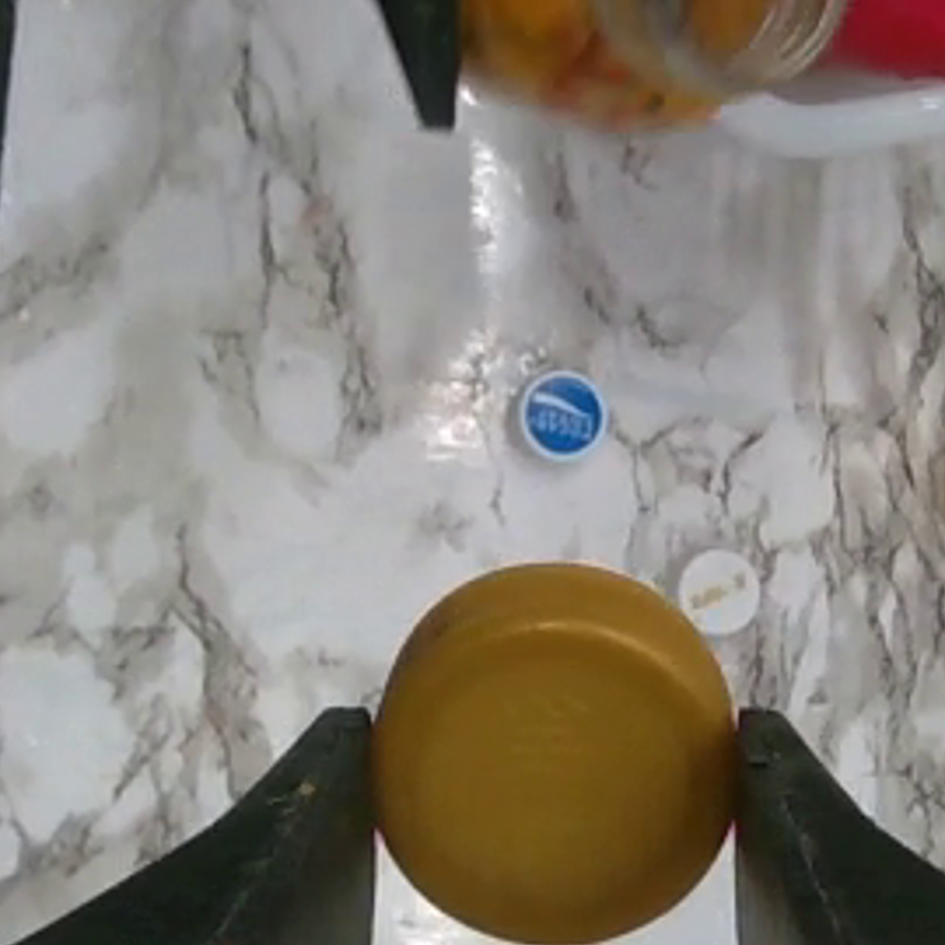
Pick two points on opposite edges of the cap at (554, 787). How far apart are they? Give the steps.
True size ≈ 4.1 cm
Edges: (554, 565), (554, 943)
Size in pixels = 943 - 565 = 378 px
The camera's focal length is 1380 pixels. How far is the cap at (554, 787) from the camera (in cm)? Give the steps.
Depth = focal length · true size / size in pixels = 1380 · 4.1 / 378 = 15.0 cm
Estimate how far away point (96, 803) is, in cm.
41.3
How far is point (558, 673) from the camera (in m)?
0.14
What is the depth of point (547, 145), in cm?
44.9
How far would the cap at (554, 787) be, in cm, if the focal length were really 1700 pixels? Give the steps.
Depth = focal length · true size / size in pixels = 1700 · 4.1 / 378 = 18.4 cm
